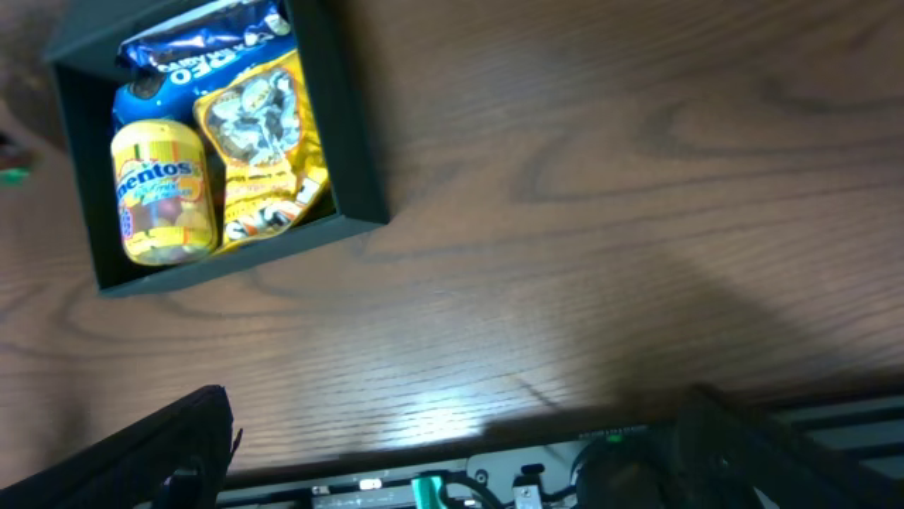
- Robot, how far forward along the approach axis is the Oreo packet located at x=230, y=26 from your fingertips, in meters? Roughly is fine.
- 0.29 meters
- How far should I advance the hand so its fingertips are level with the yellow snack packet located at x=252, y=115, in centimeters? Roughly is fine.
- 26 centimeters
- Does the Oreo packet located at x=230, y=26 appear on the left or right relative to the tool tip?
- left
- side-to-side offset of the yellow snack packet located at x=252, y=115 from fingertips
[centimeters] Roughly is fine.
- left by 14 centimeters
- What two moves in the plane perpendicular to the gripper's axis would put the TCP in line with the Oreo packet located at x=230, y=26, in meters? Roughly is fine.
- left by 0.16 meters, up by 0.08 meters
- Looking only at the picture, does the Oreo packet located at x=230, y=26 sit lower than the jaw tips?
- no
